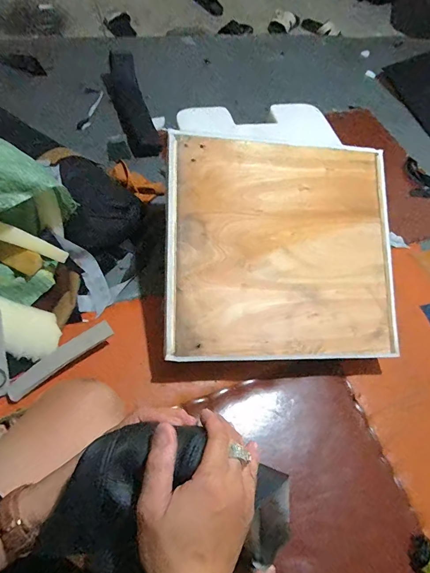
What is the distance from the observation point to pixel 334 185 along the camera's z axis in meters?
0.860

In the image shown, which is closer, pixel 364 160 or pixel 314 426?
pixel 314 426

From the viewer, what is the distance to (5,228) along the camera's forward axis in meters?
0.698

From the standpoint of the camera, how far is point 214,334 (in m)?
0.749

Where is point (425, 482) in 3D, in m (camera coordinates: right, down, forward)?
(0.468, 0.435, 0.774)

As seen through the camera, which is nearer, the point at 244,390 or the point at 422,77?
the point at 244,390

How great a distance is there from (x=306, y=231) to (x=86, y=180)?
597mm

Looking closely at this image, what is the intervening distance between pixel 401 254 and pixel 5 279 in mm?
1090

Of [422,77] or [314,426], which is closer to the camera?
[314,426]

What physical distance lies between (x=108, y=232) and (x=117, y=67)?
28.85 inches

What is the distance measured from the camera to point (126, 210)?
39.03 inches

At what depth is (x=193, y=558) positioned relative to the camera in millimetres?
264

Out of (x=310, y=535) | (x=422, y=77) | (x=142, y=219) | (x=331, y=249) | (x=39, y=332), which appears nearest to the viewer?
(x=310, y=535)

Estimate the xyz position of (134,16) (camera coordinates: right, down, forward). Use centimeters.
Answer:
(-41.0, -138.0, 178.3)

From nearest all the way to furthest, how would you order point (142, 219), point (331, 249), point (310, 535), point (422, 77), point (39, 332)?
point (310, 535) < point (39, 332) < point (331, 249) < point (142, 219) < point (422, 77)

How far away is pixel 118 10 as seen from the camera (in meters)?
1.694

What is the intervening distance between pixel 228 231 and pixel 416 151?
114.1 centimetres

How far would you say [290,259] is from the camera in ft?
2.659

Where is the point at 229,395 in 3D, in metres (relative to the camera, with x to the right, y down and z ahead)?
(0.034, 0.249, 0.796)

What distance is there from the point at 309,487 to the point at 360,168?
2.438ft

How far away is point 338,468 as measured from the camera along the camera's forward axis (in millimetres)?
730

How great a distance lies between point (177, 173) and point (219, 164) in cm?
10.2

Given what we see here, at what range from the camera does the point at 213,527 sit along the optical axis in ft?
0.897
